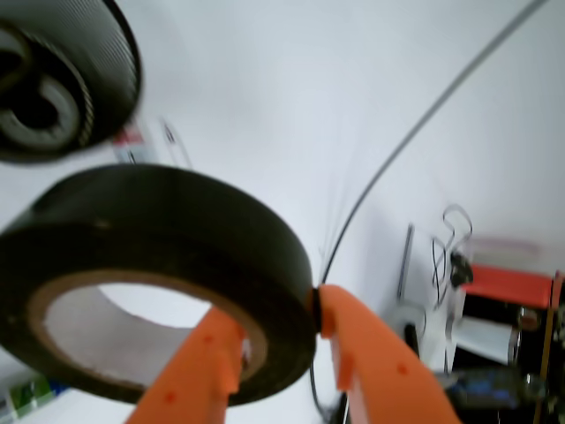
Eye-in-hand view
Prompt: How much distance separates the camera from point (299,80)? A rough figure will do.
Response: 15 inches or so.

Prompt: which one is more distant point (532,240) or point (423,332)
Response: point (532,240)

Prompt: Which has the larger distance to the camera, point (432,273) or point (38,385)?
Response: The farther one is point (432,273).

Prompt: Could you estimate how far point (233,71) is from the camera? A rough figure will do.
Response: I'd say 13 inches.

Prompt: Estimate the real-world distance between point (233,71) and point (432,273). A rough figure will do.
Response: Somewhere around 27 inches.

